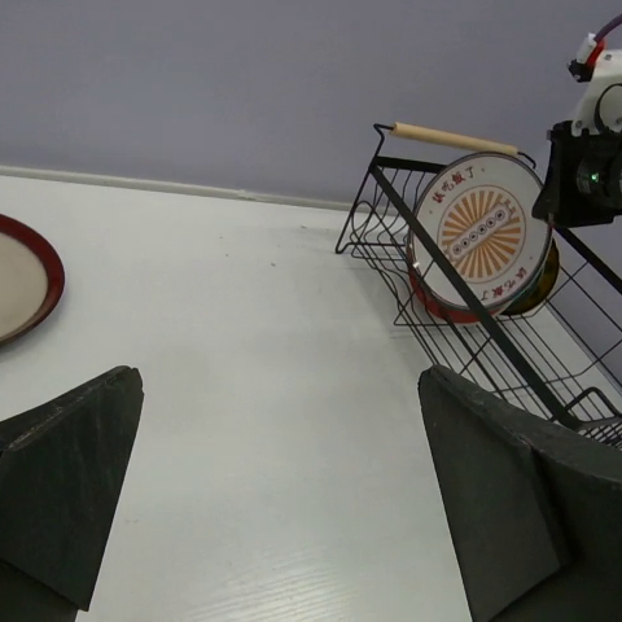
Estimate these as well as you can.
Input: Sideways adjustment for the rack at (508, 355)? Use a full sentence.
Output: The left/right gap between the gripper fingers and the rack at (508, 355) measures 8.2 inches to the right.
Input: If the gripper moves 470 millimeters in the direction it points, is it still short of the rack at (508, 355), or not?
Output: no
